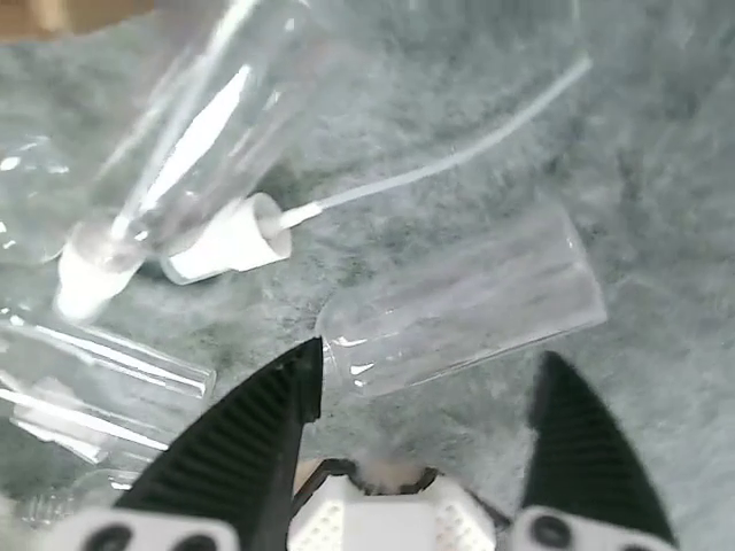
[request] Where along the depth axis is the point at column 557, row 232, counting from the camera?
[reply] From the lens, the point at column 557, row 232 is about 0.188 meters away.
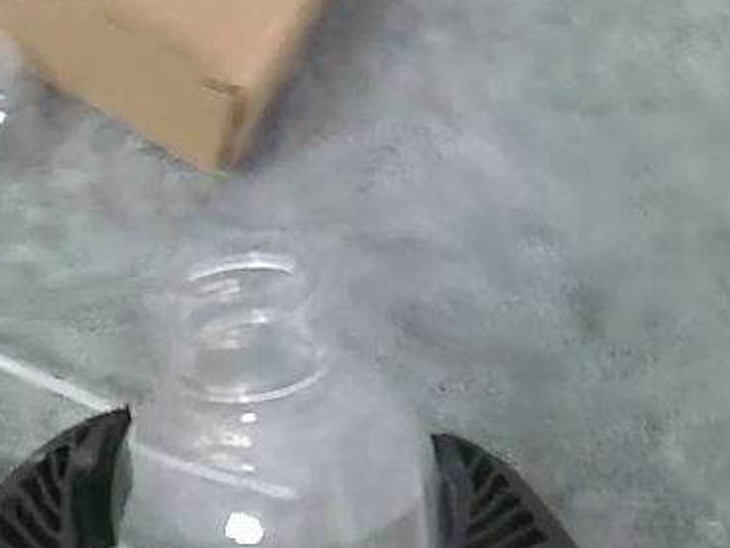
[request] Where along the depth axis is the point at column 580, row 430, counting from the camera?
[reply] From the lens, the point at column 580, row 430 is about 0.247 meters away.
